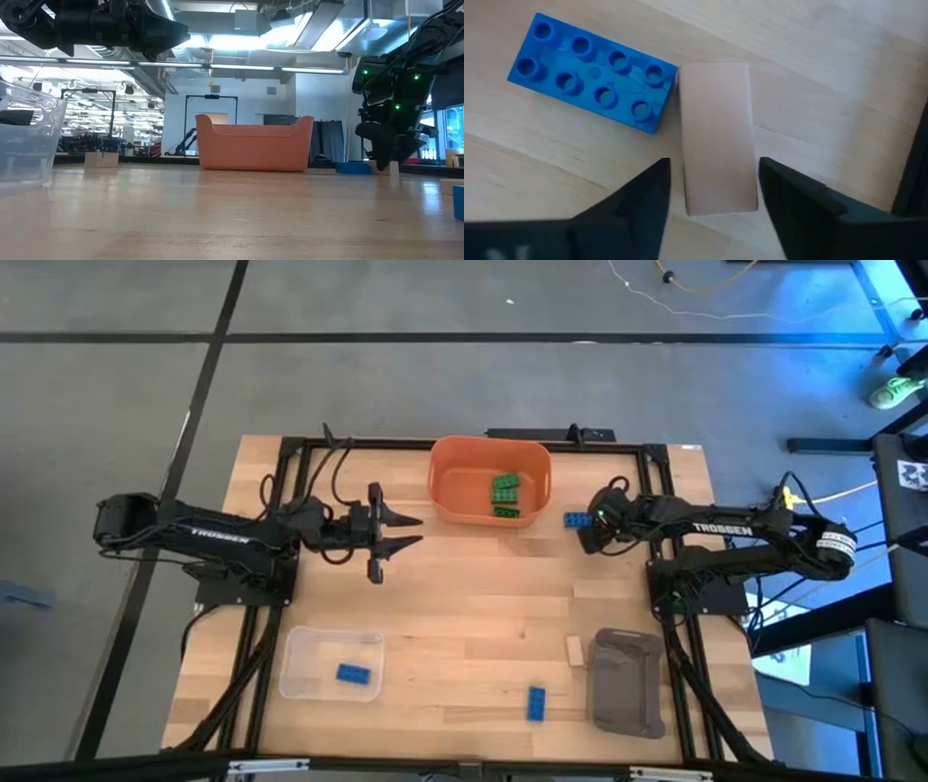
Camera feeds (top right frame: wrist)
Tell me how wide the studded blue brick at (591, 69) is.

1.2 inches

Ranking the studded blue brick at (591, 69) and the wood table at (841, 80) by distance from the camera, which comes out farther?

The wood table

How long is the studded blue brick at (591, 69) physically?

2.5 inches

